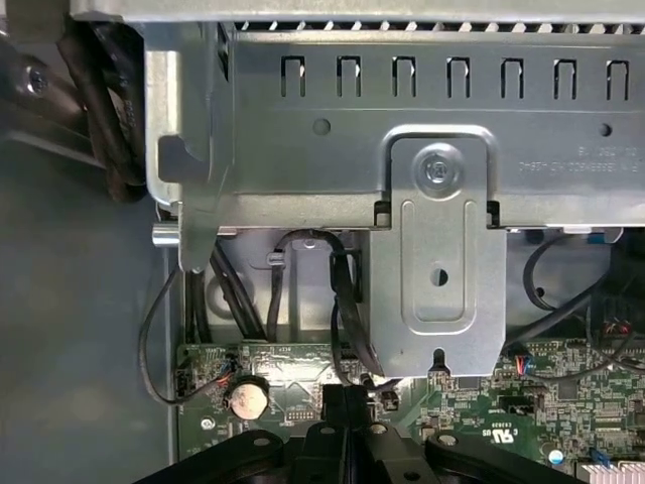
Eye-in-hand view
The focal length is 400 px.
depth reading for the bracket @ (x=435, y=253) (mm)	139
extra depth of point (x=453, y=144) over point (x=92, y=75) (mm)	40
the coin battery @ (x=246, y=398) range from camera (mm)	215
camera-to-point (x=191, y=183) distance (mm)	85
point (x=206, y=303) range from camera (mm)	236
which farther point (x=565, y=36) or point (x=216, y=77)	point (x=565, y=36)
depth to point (x=411, y=107) (mm)	137
